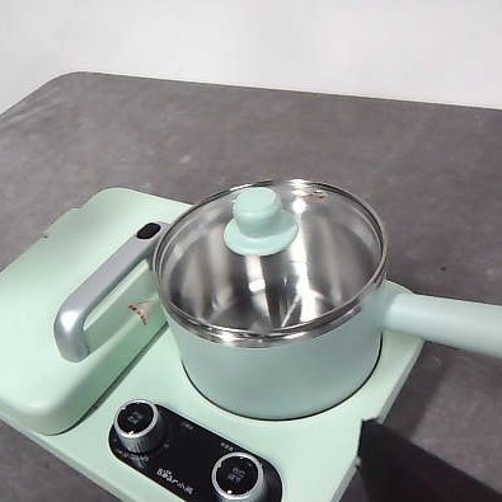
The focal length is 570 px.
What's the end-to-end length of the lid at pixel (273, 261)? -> Around 6.0 in.
